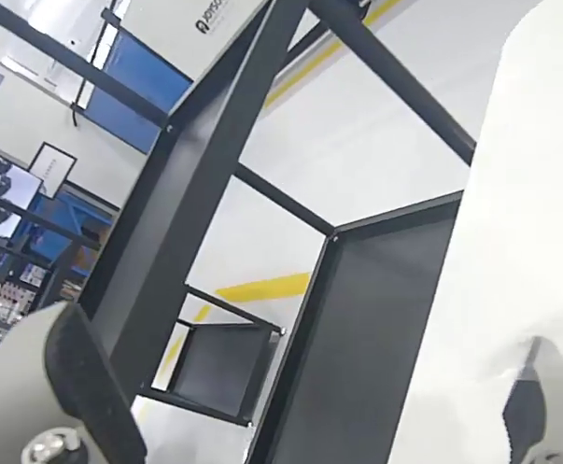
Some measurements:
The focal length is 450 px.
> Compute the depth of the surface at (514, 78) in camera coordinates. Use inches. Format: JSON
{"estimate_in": 11.1}
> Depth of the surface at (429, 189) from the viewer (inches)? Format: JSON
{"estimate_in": 53.6}
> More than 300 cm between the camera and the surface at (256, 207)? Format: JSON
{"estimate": false}
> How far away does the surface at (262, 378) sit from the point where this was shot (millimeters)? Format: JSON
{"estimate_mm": 1521}
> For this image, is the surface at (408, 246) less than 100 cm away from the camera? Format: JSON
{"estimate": true}
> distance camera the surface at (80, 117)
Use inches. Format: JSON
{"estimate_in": 154.4}
